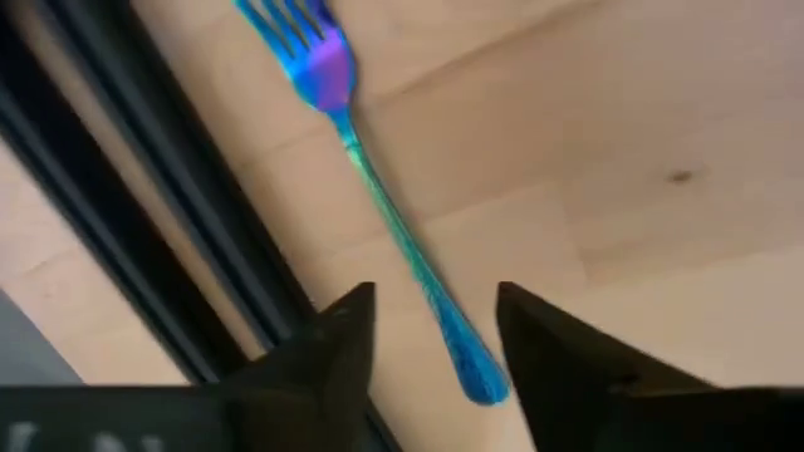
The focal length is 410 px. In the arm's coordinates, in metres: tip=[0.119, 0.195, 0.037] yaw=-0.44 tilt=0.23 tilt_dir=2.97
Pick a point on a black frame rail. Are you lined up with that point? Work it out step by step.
Black frame rail: pixel (123, 224)
Spot straight below the gripper: (460, 231)
Gap right in the picture ≈ -0.137 m
Gap up in the picture ≈ -0.003 m
Picture right, in the arm's axes = (cos(yaw), sin(yaw)) = (cos(-0.44), sin(-0.44)) = (0.905, -0.426)
Picture up, in the arm's axes = (-sin(yaw), cos(yaw)) = (0.426, 0.905)
Move = gap right × picture right + gap up × picture up = -0.137 × (0.905, -0.426) + (-0.003) × (0.426, 0.905) = (-0.125, 0.056) m
Target = tip + move = (0.119, 0.195) + (-0.125, 0.056) = (-0.006, 0.251) m
Distance to move = √((-0.125)² + 0.056²) = 0.137 m
Lined up (within 0.02 m)? 0.137 ≥ 0.02, so no
